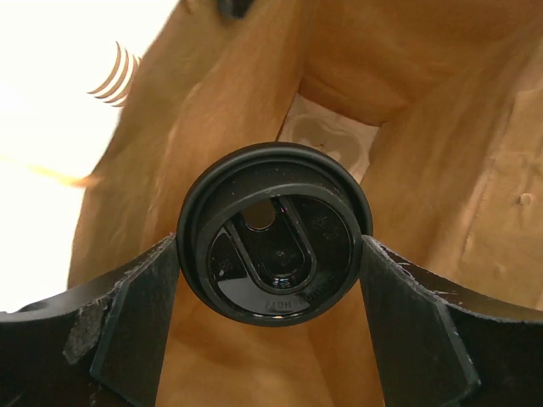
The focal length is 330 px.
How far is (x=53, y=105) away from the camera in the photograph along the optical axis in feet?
1.790

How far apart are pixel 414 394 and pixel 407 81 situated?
0.251 meters

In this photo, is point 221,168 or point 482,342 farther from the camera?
point 221,168

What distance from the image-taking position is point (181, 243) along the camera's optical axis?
5.54 inches

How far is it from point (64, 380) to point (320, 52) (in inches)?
11.23

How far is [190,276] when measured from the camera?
0.144 meters

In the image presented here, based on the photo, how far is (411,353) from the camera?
0.092 m

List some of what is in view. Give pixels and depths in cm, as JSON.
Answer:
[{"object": "coffee", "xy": [276, 242], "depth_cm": 14.3}, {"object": "bag", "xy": [407, 51], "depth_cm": 24.2}]

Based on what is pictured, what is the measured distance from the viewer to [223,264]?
0.139 meters

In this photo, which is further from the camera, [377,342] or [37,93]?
[37,93]

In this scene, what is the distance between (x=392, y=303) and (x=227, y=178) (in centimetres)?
7.9

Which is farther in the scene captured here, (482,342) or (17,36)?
(17,36)

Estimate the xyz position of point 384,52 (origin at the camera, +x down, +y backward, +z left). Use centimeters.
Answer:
(-11.8, -25.3, -8.5)

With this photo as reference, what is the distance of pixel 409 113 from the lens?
0.979 feet

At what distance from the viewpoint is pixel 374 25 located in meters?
0.232

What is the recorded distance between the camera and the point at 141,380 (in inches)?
3.94

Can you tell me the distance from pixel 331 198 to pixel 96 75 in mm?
438

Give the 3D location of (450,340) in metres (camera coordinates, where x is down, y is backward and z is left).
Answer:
(0.029, -0.071, -0.038)
